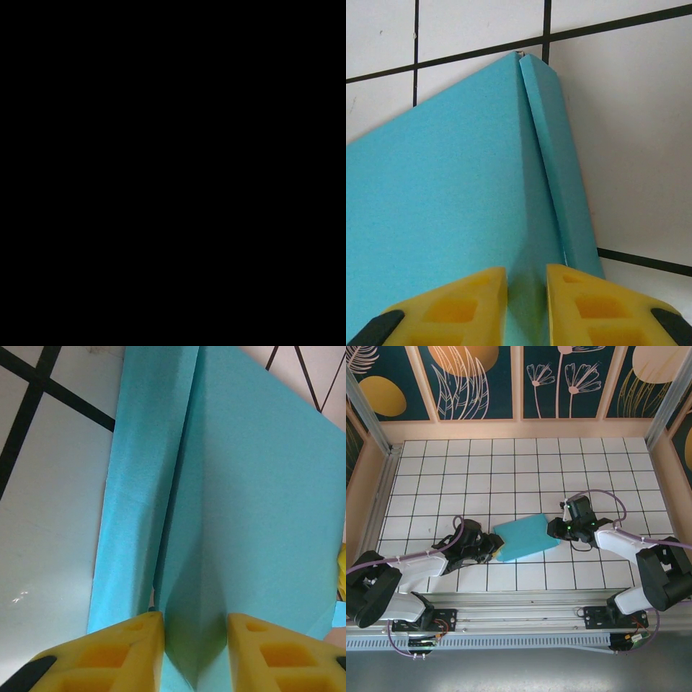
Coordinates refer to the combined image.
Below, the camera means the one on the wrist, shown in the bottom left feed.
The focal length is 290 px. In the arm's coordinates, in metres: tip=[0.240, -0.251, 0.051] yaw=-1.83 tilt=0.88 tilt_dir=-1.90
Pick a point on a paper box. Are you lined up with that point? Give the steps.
Paper box: pixel (262, 505)
Going straight down, the gripper lands at: (193, 624)
Offset right in the picture ≈ 0.055 m
Offset up in the picture ≈ 0.021 m
Picture right, in the arm's axes = (cos(yaw), sin(yaw)) = (cos(-1.83), sin(-1.83)) = (-0.256, -0.967)
Picture up, in the arm's axes = (-sin(yaw), cos(yaw)) = (0.967, -0.256)
Move = offset right * picture right + offset up * picture up = 0.055 * (-0.256, -0.967) + 0.021 * (0.967, -0.256) = (0.006, -0.059) m
Goal = tip + move = (0.240, -0.251) + (0.006, -0.059) = (0.246, -0.310) m
Distance to move = sqrt(0.006^2 + (-0.059)^2) = 0.059 m
Lined up (within 0.02 m)? 0.059 >= 0.02, so no
